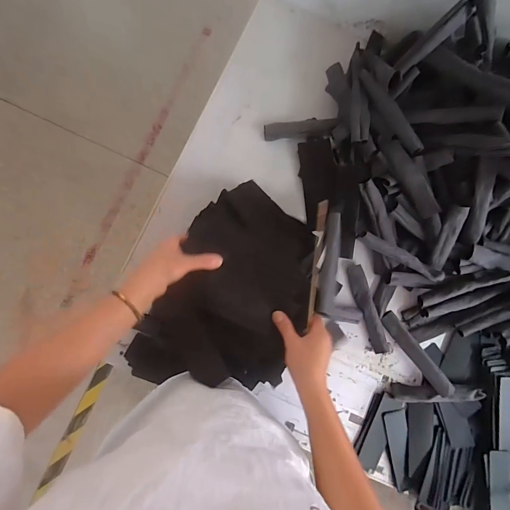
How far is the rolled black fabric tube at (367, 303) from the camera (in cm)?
66.5
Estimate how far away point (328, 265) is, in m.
0.540
